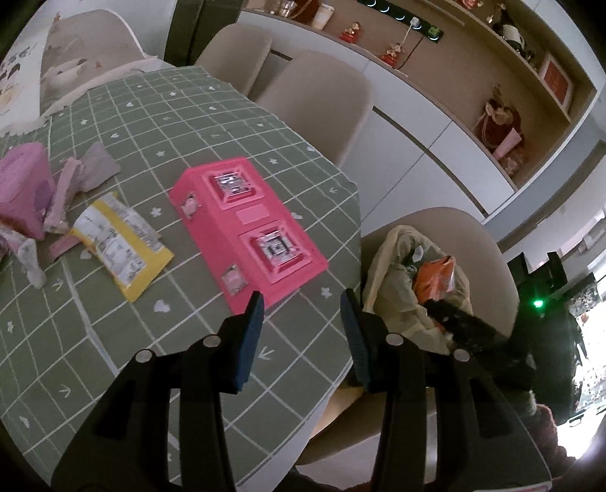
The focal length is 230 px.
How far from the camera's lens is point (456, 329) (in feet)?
0.609

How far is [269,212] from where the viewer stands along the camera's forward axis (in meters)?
0.241

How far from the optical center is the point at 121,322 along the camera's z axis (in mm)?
153

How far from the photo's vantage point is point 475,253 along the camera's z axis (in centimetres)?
33.5

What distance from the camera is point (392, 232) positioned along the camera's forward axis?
0.308m

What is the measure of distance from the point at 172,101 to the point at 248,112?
0.160 meters

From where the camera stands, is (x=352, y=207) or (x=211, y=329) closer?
(x=211, y=329)

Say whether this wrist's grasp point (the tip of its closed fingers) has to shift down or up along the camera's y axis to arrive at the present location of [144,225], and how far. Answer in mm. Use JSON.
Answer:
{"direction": "up", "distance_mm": 50}

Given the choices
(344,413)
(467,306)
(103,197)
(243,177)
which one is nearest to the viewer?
(103,197)

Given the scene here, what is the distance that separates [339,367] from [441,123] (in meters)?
0.940

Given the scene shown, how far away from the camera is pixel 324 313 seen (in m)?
0.246

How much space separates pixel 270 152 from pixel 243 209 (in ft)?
0.567

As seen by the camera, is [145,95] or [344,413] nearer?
[145,95]

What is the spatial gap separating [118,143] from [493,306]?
2.211 ft

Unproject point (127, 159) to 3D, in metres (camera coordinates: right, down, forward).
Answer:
(-0.239, -0.113, 0.240)

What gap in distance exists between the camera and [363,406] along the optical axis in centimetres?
44.6

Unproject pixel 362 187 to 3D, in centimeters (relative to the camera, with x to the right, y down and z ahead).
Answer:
(29.9, -26.5, 108.2)

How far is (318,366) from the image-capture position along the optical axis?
0.210m

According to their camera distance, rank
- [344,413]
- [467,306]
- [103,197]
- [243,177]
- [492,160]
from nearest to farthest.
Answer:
[103,197], [243,177], [467,306], [344,413], [492,160]

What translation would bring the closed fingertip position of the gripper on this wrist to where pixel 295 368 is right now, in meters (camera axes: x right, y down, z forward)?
(-0.005, 0.087, 0.070)

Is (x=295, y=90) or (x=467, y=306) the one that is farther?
(x=295, y=90)

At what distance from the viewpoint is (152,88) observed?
34.6cm

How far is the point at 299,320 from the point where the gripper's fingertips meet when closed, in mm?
110

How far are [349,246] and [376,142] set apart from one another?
2.625ft

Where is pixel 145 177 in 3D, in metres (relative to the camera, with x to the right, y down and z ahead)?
(-0.197, -0.082, 0.240)

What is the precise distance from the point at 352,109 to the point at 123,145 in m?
0.742

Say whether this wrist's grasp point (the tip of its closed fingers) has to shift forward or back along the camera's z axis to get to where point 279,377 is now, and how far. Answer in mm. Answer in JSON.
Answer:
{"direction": "forward", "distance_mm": 60}
